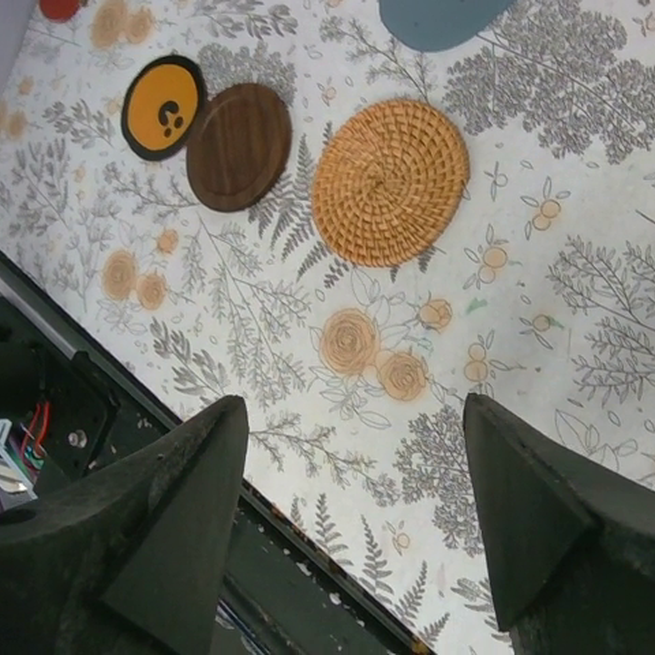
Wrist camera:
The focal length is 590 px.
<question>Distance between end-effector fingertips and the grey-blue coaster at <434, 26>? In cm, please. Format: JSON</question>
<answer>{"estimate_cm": 27.9}</answer>
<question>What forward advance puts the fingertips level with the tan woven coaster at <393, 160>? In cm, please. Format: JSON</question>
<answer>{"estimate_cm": 21.4}</answer>
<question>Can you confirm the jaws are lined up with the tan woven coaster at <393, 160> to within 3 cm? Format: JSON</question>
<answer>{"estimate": false}</answer>
